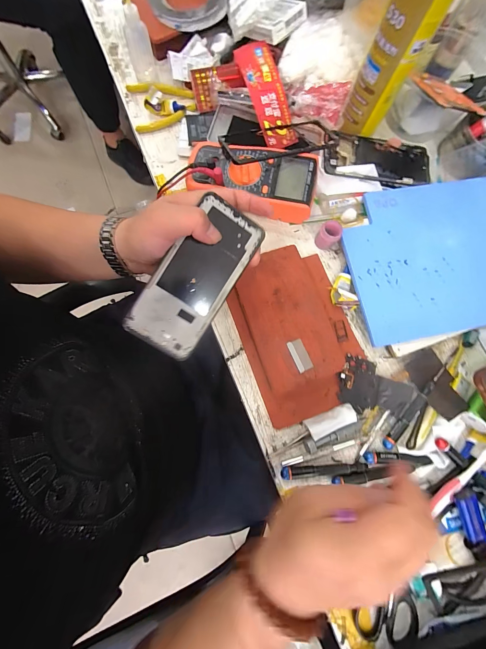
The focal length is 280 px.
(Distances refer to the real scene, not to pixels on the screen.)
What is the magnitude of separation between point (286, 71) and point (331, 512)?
58.7cm

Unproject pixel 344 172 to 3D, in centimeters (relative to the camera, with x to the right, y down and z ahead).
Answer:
(15.1, -22.7, 42.4)

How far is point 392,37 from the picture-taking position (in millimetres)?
337

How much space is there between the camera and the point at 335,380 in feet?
1.205

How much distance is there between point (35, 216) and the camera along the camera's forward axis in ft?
1.066

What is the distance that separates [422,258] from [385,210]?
0.088m

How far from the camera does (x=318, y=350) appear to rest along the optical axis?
0.352m

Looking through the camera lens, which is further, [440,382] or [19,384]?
[440,382]

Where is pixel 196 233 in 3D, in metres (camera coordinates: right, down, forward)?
(-0.044, -0.085, 0.266)

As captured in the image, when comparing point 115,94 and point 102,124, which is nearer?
point 115,94

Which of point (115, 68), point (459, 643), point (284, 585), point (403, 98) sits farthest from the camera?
point (115, 68)

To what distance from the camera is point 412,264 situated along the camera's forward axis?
398 mm

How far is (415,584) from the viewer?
32.4 centimetres

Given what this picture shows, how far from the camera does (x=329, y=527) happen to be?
7.77 inches

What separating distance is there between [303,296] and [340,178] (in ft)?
0.664

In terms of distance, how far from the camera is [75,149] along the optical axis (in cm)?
134.3

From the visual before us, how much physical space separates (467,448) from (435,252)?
265mm

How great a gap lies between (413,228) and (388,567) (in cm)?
40.5

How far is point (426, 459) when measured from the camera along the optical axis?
351 mm

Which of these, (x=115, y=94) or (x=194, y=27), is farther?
(x=115, y=94)

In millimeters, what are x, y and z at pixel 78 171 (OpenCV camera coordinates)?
(-776, -719, 1338)

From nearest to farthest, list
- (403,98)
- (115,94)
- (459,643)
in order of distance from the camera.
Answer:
(459,643), (403,98), (115,94)

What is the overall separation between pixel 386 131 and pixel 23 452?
25.81 inches
